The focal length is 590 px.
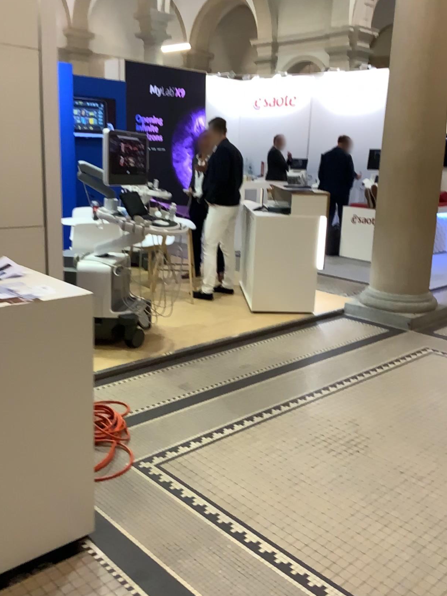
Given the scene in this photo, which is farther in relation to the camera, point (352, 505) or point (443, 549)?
point (352, 505)

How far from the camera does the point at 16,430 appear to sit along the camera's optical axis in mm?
2049

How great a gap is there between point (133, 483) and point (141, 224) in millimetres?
2311

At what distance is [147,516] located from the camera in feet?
8.21

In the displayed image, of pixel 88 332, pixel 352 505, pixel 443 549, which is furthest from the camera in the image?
pixel 352 505

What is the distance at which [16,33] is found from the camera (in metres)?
3.14

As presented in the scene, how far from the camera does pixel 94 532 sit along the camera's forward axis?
7.81ft

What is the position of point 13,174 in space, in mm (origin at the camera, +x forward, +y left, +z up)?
(3296, 1175, 689)

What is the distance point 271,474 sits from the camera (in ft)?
9.36

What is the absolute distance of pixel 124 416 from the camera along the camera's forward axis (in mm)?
3393

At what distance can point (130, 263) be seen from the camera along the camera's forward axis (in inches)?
183

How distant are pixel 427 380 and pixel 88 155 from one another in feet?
9.14

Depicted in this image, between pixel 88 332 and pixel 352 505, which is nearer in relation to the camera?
pixel 88 332

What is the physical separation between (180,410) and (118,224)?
160cm

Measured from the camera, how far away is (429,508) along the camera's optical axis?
2.64 meters

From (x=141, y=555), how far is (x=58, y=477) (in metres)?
0.43

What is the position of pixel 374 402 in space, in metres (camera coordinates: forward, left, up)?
(3.71, -0.94, -0.65)

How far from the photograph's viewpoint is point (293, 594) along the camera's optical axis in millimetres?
2102

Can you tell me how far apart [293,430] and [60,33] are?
2653 millimetres

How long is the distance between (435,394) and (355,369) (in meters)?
0.60

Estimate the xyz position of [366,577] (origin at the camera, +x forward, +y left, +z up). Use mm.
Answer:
(2196, -520, -1017)

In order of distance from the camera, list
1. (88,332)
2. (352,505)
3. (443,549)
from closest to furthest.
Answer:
(88,332), (443,549), (352,505)
